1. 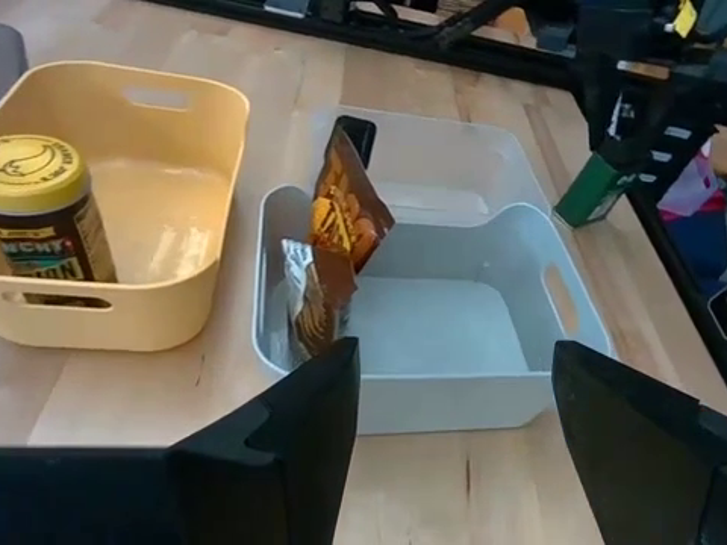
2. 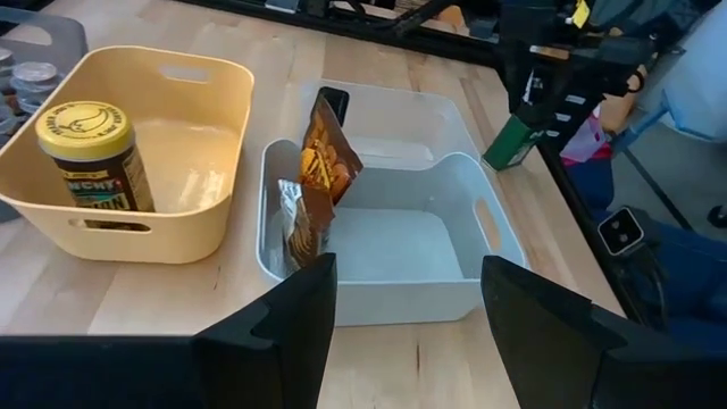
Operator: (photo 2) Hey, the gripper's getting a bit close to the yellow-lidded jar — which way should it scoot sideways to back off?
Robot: right
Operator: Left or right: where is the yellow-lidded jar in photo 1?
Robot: left
